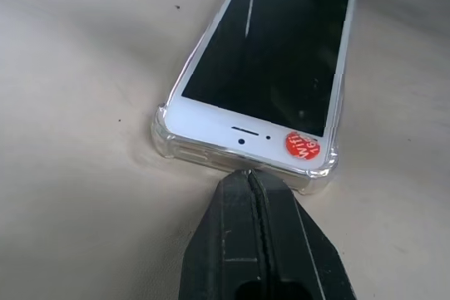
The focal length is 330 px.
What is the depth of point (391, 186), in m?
0.112
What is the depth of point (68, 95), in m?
0.120
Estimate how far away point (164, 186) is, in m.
0.105
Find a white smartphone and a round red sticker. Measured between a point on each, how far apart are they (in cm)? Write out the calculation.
White smartphone: pixel (255, 92), depth ≈ 11.8 cm
Round red sticker: pixel (302, 146), depth ≈ 10.7 cm
Gap across the image ≈ 2.4 cm
Depth gap = 11.8 - 10.7 = 1.1 cm
Total distance = √(gap across the image² + depth gap²) = √(2.4² + 1.1²) = 2.6 cm
